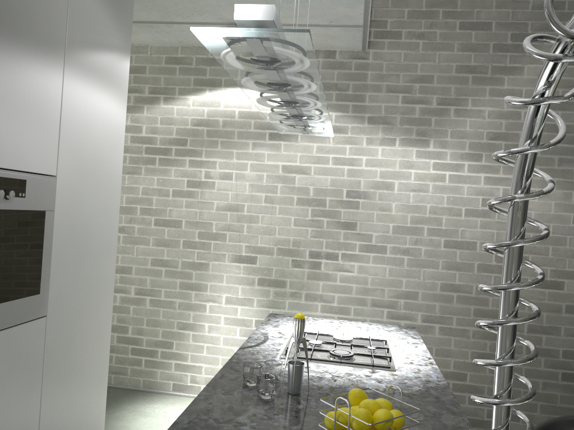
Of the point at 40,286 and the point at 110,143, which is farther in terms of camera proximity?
the point at 110,143

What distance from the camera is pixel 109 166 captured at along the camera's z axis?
9.87 feet

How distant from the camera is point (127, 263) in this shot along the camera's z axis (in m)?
4.33

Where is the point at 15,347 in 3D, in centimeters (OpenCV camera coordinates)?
(-124, 60, 226)

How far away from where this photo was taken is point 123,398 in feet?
13.5

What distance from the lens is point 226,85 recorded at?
4225mm

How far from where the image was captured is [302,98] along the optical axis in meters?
1.82

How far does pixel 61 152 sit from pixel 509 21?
345 cm

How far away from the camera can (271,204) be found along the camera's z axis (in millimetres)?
4165

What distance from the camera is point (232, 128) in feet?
13.8

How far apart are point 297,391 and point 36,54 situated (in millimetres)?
1869

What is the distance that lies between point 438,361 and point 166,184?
2689 millimetres

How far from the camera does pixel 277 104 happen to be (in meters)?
1.96

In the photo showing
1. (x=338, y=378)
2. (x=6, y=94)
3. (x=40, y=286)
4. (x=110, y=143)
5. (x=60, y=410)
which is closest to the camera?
(x=338, y=378)

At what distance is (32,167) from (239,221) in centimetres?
207

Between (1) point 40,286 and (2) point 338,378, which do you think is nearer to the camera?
(2) point 338,378

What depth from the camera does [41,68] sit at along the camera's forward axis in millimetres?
2307

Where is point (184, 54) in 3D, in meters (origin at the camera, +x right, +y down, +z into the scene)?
(-0.88, -1.38, 4.27)

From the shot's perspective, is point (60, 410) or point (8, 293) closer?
point (8, 293)

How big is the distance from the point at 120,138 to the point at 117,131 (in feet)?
0.17

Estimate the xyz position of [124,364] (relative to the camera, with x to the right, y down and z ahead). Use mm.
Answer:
(-1417, 1304, 4325)

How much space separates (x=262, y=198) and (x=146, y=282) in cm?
125

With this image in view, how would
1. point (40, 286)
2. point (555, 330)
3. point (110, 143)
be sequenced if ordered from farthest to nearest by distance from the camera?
point (555, 330) → point (110, 143) → point (40, 286)
